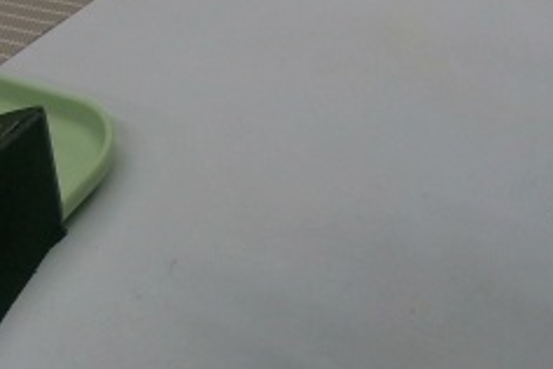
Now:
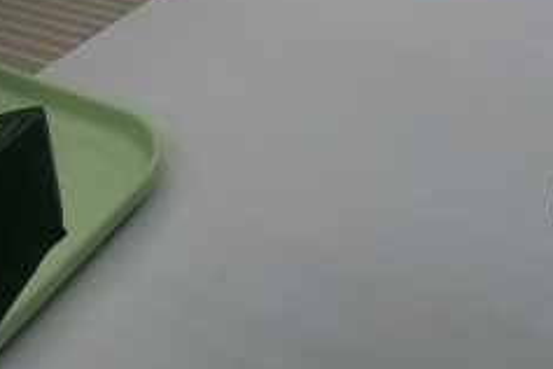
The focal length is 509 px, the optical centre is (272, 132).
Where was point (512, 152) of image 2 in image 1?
[478, 120]
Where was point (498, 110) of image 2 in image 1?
[466, 78]
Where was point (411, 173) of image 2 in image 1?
[374, 147]
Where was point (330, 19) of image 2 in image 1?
out of view
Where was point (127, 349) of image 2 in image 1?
[76, 341]
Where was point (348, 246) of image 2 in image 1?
[306, 225]
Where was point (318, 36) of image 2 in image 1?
[284, 13]
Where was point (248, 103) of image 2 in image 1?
[209, 86]
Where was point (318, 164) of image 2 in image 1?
[279, 143]
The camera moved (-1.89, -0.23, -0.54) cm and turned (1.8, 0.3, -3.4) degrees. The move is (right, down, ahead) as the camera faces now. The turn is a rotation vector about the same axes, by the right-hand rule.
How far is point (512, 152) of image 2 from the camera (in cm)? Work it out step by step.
In image 1: (478, 120)
Lens distortion: small
Corrected for the turn = (478, 120) rotated by (-1.8, -0.3, 3.4) degrees = (475, 148)
Parallax in x = 475 - 512 = -37 px
Pixels from centre = 475 - 272 = 203 px
Depth = (focal length * move right - pixels from centre * move ahead) / parallax = (509 * (-1.89) - 203 * (-0.54)) / (-37) = (-962.01 - (-109.62)) / (-37) = -852.39 / (-37) = 23.0 cm
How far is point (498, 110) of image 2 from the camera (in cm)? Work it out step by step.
In image 1: (466, 78)
Lens distortion: small
Corrected for the turn = (466, 78) rotated by (-1.8, -0.3, 3.4) degrees = (465, 106)
Parallax in x = 465 - 498 = -33 px
Pixels from centre = 465 - 272 = 193 px
Depth = (focal length * move right - pixels from centre * move ahead) / parallax = (509 * (-1.89) - 193 * (-0.54)) / (-33) = (-962.01 - (-104.22)) / (-33) = -857.79 / (-33) = 26.0 cm
